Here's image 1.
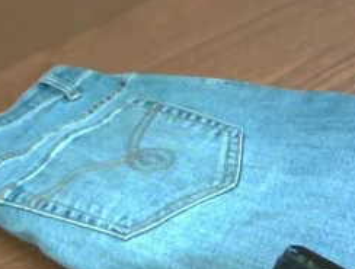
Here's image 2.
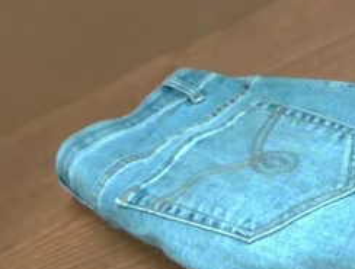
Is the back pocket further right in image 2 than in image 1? Yes
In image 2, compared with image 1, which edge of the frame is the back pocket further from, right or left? Left
